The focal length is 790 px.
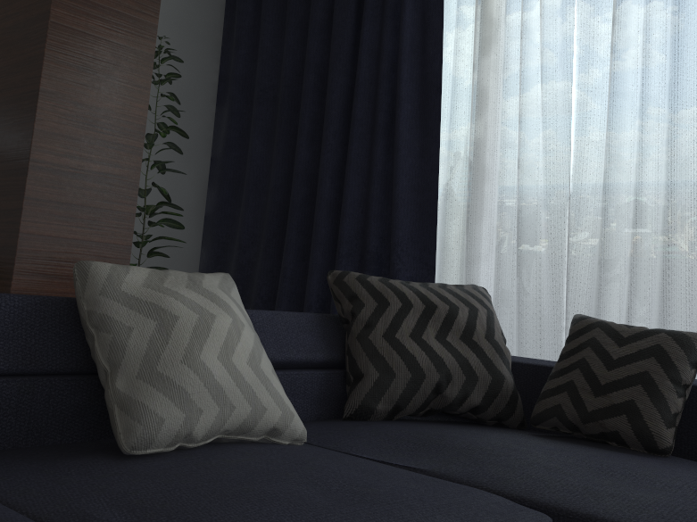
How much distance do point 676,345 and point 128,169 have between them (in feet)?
6.46

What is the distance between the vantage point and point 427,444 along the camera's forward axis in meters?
2.00

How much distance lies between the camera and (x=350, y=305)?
2.47 metres

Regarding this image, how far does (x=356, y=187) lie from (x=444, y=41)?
32.1 inches

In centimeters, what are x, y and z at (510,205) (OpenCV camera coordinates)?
(69, -24, 339)

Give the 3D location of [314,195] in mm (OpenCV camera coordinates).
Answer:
(-176, -338, 4076)

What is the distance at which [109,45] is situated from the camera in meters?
2.87

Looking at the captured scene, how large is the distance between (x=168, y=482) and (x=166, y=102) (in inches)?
128

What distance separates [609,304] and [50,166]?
2.12 metres

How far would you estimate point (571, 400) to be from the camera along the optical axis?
2.25 m

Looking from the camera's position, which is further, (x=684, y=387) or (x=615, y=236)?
(x=615, y=236)

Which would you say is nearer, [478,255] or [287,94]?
[478,255]

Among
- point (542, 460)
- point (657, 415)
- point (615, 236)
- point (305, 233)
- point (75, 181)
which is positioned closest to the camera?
point (542, 460)

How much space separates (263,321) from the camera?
7.47 feet

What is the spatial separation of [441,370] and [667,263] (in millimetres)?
1080

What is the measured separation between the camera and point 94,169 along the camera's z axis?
2.85m

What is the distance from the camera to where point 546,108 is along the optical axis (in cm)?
328

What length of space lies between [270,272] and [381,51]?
50.7 inches

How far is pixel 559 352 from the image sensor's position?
3.19 metres

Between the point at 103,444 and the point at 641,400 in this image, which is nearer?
the point at 103,444

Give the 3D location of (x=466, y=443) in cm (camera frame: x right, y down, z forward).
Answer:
(28, 43, 197)

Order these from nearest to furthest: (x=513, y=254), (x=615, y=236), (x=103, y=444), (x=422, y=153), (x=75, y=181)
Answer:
(x=103, y=444) → (x=75, y=181) → (x=615, y=236) → (x=513, y=254) → (x=422, y=153)

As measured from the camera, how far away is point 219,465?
1.54 m
